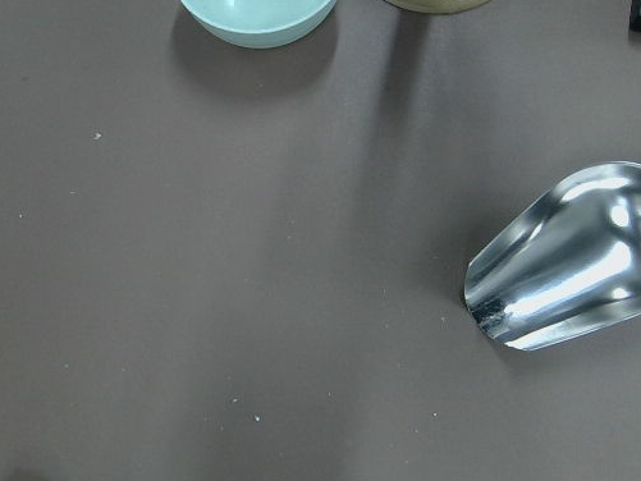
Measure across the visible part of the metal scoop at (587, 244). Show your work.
Physical size: about 9.7 cm
Endpoints: (565, 178), (614, 322)
Size in pixels = sqrt((614 - 565)^2 + (322 - 178)^2) = 152 px
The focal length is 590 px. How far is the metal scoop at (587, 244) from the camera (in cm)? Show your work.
Depth = focal length * physical size / size in pixels = 590 * 9.7 / 152 = 37.7 cm
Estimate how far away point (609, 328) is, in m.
0.398
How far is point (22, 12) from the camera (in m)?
0.507
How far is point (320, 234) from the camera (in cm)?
43.2
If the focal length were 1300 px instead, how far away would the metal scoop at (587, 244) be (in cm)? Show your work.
Depth = focal length * physical size / size in pixels = 1300 * 9.7 / 152 = 83.0 cm
